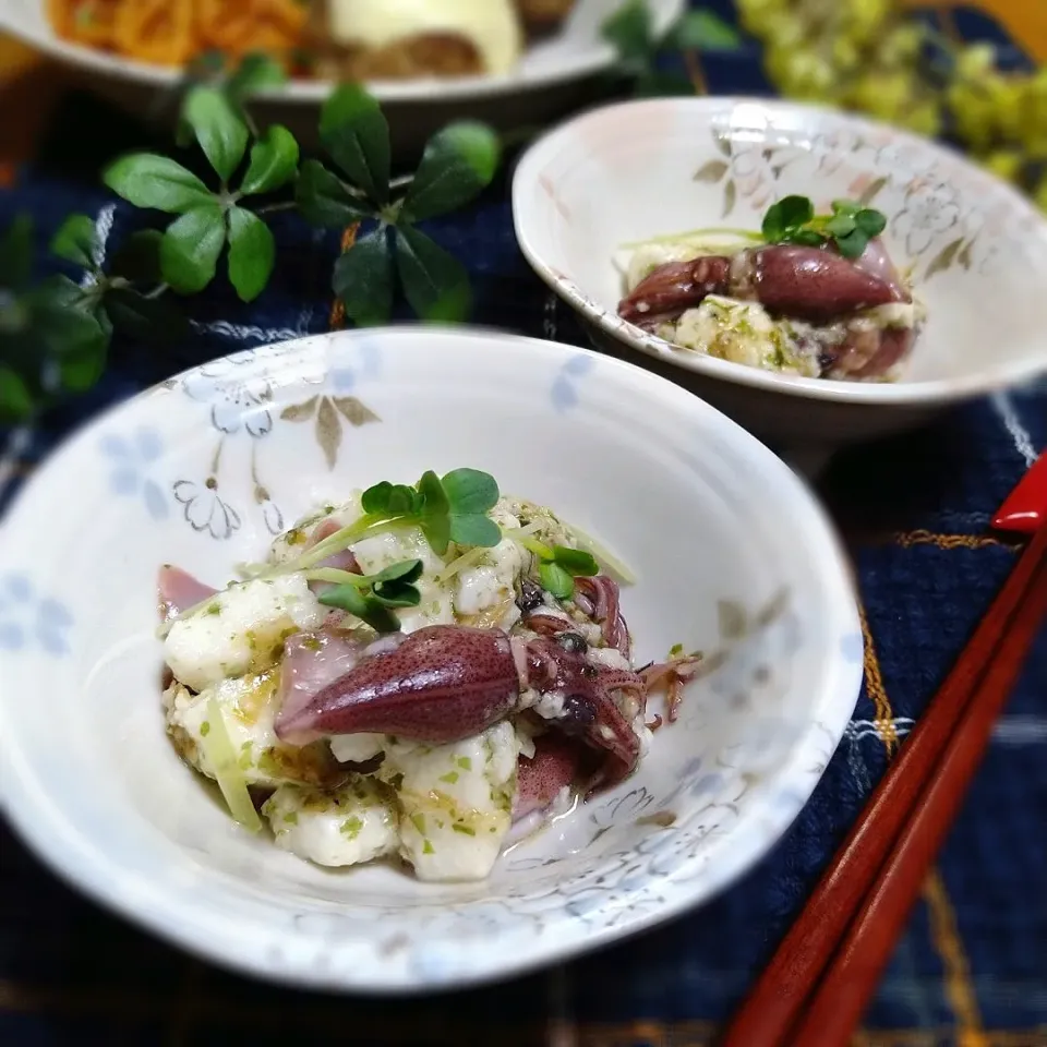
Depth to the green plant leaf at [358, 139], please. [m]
About 0.296 m.
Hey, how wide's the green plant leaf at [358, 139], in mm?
About 14 mm.
